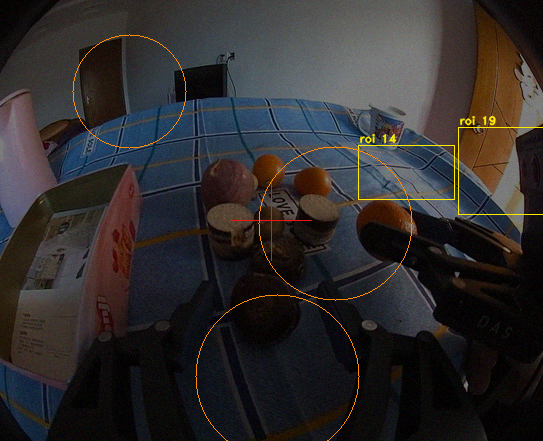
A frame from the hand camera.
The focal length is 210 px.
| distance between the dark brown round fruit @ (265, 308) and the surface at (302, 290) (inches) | 1.6 |
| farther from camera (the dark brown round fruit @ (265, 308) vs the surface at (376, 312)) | surface at (376, 312) |
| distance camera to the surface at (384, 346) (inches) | 2.3 |
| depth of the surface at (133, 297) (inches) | 4.7 |
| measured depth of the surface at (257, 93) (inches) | 52.0 |
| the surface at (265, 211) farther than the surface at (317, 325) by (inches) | 1.6 |
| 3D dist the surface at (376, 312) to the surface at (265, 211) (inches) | 4.4 |
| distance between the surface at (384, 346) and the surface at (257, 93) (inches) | 66.0 |
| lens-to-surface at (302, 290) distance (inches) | 5.2 |
